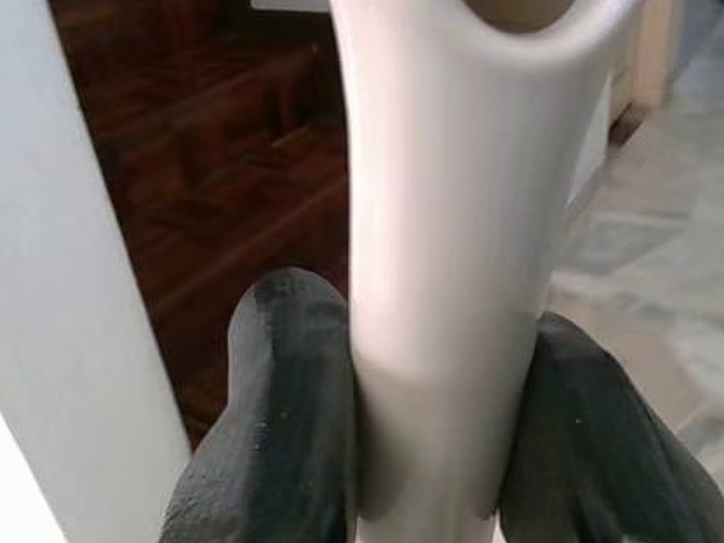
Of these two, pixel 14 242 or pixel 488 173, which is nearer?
pixel 488 173

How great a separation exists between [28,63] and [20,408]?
0.258m

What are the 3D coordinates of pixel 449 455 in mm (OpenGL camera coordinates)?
(10, -20, -78)

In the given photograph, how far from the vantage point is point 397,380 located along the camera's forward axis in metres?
0.073

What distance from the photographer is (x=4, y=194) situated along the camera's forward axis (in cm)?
49.9

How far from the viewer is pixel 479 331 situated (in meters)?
0.069

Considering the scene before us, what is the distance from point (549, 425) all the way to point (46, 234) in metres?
0.529

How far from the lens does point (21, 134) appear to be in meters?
0.501

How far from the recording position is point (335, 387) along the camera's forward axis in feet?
0.241

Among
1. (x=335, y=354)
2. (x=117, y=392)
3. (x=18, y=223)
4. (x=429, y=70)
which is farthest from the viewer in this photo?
(x=117, y=392)

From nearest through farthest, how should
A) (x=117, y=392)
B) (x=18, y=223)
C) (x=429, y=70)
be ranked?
1. (x=429, y=70)
2. (x=18, y=223)
3. (x=117, y=392)

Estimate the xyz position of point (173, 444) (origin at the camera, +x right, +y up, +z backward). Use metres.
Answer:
(-0.187, -0.172, -0.705)

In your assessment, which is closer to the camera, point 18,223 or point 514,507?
point 514,507

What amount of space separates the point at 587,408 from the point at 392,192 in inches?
1.14

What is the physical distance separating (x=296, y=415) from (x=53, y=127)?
0.515 metres

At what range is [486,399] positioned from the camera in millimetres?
74

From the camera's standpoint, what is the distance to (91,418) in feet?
1.999

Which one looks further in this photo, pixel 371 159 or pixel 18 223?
pixel 18 223

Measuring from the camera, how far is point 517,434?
0.081 m

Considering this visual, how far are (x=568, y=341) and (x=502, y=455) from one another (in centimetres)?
1.6

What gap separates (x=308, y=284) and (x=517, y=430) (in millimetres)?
31

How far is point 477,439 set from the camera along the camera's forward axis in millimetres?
78

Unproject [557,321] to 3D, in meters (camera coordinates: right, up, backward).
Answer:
(0.024, -0.006, -0.085)
